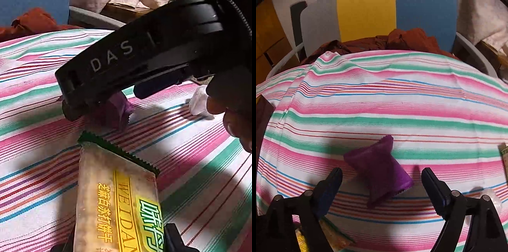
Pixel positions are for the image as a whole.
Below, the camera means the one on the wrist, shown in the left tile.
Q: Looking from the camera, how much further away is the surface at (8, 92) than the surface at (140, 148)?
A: 0.035 m
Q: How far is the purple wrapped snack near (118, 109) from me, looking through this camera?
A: 0.185 m
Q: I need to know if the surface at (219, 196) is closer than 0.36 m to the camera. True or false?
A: True
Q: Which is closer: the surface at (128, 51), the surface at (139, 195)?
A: The surface at (128, 51)
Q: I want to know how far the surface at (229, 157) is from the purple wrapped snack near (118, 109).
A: 0.118 m
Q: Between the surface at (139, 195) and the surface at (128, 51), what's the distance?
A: 0.074 m
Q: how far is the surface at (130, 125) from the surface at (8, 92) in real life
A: 0.139 m
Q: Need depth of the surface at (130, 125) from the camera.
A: 0.205 m
